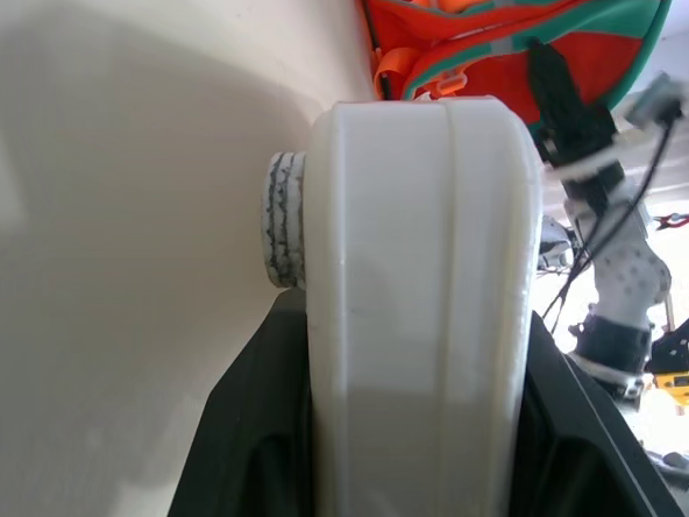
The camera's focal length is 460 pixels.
please estimate depth for the white box at (x=418, y=331)
Give it in cm. Answer in JSON.
Answer: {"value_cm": 6}
Depth of the point at (x=314, y=411) from the viewer in cm? Answer in JSON.
Answer: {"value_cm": 6}
For this image, determine the depth of the point at (x=483, y=423). Give it in cm. Answer in JSON.
Answer: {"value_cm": 6}
distance from camera to the point at (x=359, y=502) in cm? Answer in JSON.
Answer: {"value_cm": 6}
